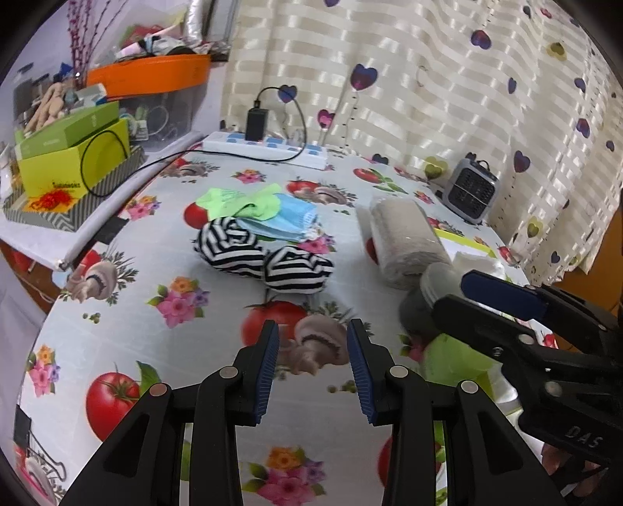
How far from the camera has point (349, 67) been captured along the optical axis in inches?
15.04

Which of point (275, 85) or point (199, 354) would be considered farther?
point (275, 85)

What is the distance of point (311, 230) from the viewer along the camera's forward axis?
273 millimetres

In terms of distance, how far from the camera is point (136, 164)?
332mm

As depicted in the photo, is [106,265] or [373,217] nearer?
[106,265]

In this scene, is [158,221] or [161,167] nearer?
[158,221]

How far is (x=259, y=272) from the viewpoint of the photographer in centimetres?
22.2

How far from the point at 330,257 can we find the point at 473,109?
557mm

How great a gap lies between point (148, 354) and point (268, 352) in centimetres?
13.7

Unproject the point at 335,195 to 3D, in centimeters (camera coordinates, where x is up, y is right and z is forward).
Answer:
(11.4, 4.1, 38.7)

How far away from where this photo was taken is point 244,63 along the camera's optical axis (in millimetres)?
390

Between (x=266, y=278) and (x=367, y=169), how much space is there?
1.406 feet

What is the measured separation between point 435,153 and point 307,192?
0.40 m

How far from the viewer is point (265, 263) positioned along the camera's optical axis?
218 millimetres

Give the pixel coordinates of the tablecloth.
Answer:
[285,415]

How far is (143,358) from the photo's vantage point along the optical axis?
0.498 ft

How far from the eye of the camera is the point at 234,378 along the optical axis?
75 mm

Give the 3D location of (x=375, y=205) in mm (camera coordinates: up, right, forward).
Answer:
(79, 86, 305)
